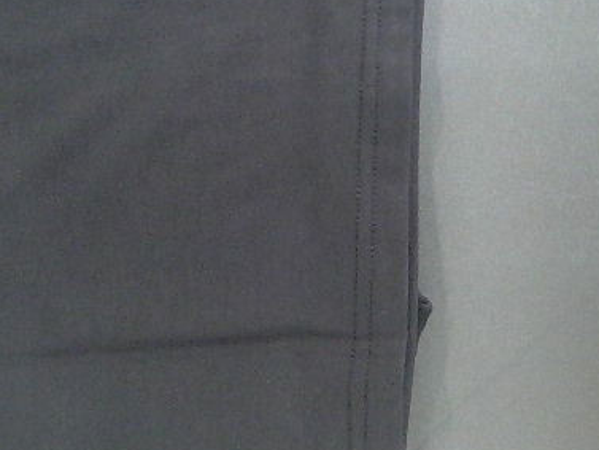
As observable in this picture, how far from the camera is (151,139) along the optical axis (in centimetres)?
30.2

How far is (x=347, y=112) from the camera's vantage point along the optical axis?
0.982ft

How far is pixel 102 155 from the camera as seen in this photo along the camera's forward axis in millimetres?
302

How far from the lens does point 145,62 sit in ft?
1.00

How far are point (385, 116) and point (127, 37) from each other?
11.2 cm

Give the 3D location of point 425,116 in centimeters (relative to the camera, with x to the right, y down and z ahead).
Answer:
(5.1, -4.4, 30.5)

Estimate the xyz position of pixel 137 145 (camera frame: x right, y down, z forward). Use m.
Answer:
(-0.067, -0.033, 0.302)

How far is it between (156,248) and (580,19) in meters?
0.20

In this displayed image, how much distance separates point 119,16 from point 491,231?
0.581 ft

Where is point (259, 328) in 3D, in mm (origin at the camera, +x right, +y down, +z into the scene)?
(-16, 41, 291)

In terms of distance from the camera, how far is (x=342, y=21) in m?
0.30

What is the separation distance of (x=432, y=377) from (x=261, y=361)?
6.9cm

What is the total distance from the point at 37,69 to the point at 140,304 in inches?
4.27

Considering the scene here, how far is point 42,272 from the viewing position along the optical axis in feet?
0.98

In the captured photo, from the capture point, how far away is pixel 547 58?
306mm

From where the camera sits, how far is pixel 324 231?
11.60 inches

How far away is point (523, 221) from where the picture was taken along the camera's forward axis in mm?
299
